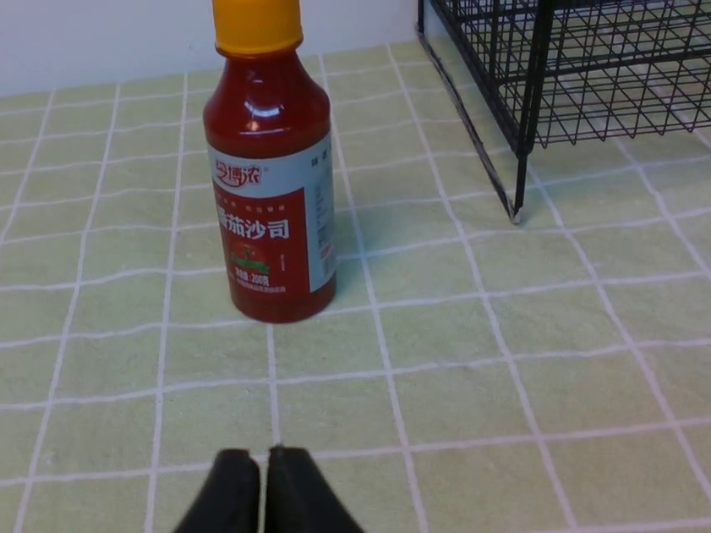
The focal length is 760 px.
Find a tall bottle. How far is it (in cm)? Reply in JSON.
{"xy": [270, 108], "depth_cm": 28.4}
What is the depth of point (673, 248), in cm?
35.4
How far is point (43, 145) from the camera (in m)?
0.50
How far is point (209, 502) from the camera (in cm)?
9.6
